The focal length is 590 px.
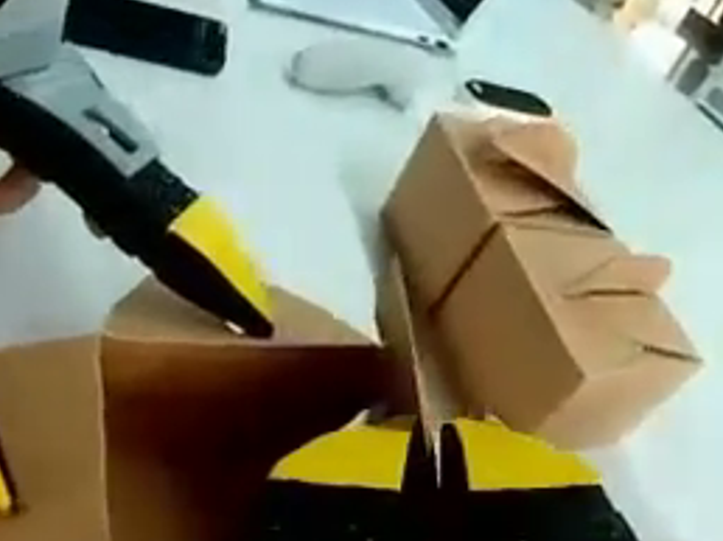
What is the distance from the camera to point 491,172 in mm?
317

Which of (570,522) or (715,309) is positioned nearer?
(570,522)

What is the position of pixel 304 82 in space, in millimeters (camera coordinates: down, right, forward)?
(-151, -49, 463)

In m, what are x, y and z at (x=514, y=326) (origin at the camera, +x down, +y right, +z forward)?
(0.028, 0.071, 0.273)

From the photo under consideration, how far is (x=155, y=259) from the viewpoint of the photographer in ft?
0.633

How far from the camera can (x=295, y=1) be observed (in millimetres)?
566

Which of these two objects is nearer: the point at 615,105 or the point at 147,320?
the point at 147,320

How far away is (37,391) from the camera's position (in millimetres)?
145

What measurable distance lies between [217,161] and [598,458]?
29.2 centimetres

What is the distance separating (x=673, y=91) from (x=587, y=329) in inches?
42.22

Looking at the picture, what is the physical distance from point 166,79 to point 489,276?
27.3 cm

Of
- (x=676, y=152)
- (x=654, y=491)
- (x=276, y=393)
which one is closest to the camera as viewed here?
(x=276, y=393)

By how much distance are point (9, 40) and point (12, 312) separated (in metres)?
0.128

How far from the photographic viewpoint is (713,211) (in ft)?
2.166

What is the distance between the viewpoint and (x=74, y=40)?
379 mm

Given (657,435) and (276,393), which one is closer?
(276,393)

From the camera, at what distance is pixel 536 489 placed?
0.087 metres

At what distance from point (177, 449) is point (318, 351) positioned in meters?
0.070

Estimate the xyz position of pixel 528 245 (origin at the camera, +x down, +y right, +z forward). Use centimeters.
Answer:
(-1.1, 8.1, 28.3)

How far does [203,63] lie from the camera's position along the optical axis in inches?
16.44

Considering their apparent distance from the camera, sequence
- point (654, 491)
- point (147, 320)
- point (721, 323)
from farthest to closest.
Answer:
1. point (721, 323)
2. point (654, 491)
3. point (147, 320)

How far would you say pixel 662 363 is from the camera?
255mm

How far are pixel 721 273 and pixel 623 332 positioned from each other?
0.378 metres
